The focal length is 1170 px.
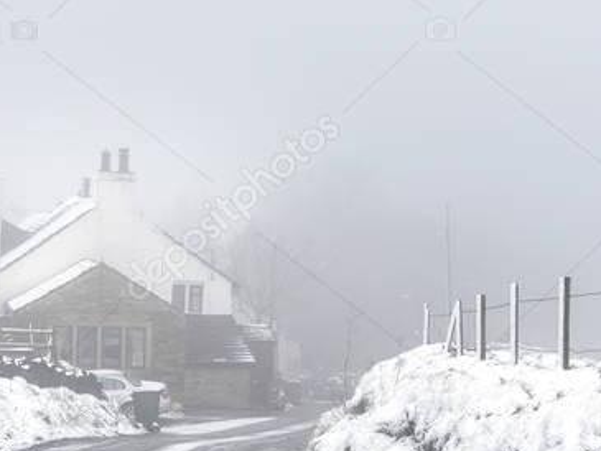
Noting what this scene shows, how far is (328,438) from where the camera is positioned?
21.9 metres

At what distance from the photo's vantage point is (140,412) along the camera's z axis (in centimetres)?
4219

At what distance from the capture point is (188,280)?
6617 centimetres

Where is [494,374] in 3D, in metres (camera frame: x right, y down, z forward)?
(2.49, 1.95, 15.54)

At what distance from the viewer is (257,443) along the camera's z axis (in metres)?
31.5

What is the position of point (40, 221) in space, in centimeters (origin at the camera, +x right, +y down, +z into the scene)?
(-1769, -29, 7813)

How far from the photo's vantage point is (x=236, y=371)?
2362 inches

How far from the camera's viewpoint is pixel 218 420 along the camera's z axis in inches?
1972

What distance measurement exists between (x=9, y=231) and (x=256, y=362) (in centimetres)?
1955

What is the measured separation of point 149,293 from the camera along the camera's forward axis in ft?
182

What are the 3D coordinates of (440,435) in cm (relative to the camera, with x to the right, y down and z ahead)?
(173, 264, 1481)

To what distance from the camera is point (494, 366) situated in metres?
16.8

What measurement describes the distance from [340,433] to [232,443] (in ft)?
34.6

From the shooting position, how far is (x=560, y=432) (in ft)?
37.9
